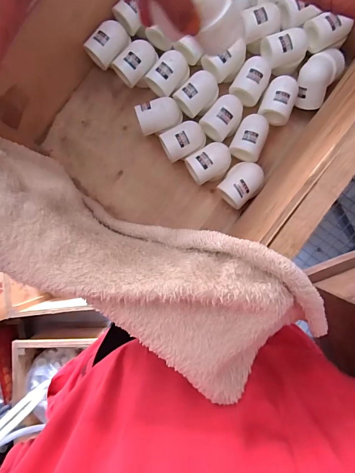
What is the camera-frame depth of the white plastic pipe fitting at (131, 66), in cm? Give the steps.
Edges: (151, 45), (120, 77)
Physical span across the line of sight ≈ 5.4 cm
Apparent span = √((151 − 120)² + (77 − 45)²) = 45 px
Focal length ≈ 330 px
Depth = focal length × physical span ÷ apparent span = 330 × 5.4 ÷ 45 = 39.6 cm
